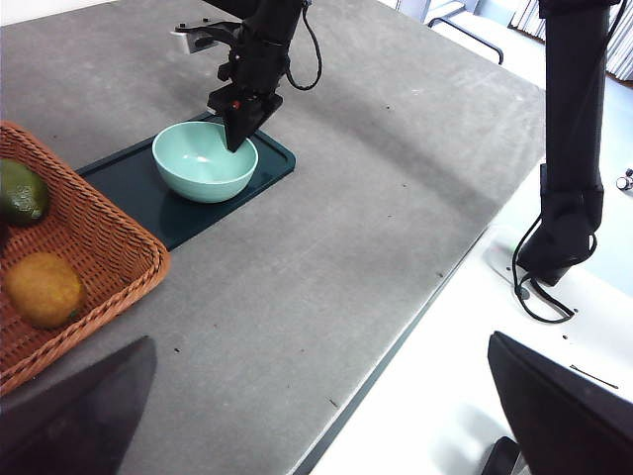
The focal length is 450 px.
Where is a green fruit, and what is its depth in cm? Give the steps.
Location: (20, 191)
Opposite edges: (24, 165), (24, 226)
Size in the image = 226 - 165 = 61 px
Real size ≈ 6.2 cm
Depth = focal length × real size / size in the image = 450 × 6.2 / 61 = 45.7 cm
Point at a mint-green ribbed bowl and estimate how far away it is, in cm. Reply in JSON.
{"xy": [198, 168], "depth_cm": 59.0}
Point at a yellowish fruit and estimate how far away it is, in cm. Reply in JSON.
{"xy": [42, 289], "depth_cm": 39.0}
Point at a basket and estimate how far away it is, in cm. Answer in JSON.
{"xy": [99, 237], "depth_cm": 46.0}
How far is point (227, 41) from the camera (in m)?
0.522
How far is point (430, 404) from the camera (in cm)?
45.4
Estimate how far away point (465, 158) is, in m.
0.743
